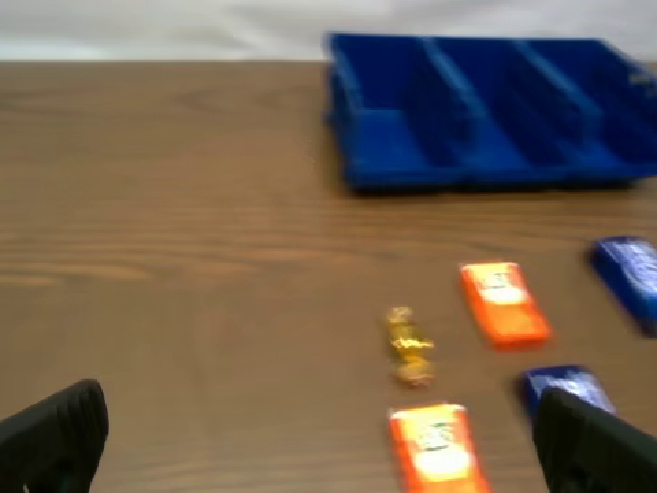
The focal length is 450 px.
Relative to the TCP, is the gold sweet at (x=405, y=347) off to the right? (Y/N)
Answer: Y
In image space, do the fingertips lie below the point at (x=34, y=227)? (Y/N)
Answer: Y
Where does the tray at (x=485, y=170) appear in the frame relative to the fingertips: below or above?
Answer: Above
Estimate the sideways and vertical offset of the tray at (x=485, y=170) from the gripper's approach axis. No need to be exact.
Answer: Right by 13 centimetres / down by 3 centimetres
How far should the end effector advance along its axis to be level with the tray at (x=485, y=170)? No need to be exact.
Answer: 29 centimetres
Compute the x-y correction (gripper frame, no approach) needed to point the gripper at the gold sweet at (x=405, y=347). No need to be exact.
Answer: Right by 5 centimetres / down by 10 centimetres
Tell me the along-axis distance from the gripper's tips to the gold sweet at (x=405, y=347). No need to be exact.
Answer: 15 centimetres
